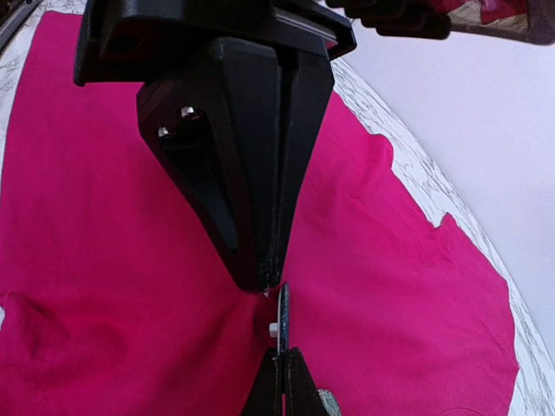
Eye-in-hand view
Prompt: For this image, determine the depth of the surface at (x=286, y=42). No need to be exact.
Response: approximately 0.08 m

Prompt: Need depth of the surface at (x=403, y=312) from the camera. No need to be exact.
Response: approximately 0.22 m

Prompt: Find the distance between the surface at (x=248, y=88) and the camera. No need to be exact.
Response: approximately 0.07 m

Prompt: Out of the surface at (x=299, y=222) and the surface at (x=464, y=173), which one is the farther away?
Response: the surface at (x=464, y=173)

Prompt: Can you measure the surface at (x=379, y=221) to the surface at (x=286, y=42)? No need to be exact.
Response: approximately 0.24 m

Prompt: I'd like the distance from the camera to the surface at (x=379, y=221). No need to be exact.
Response: approximately 0.29 m

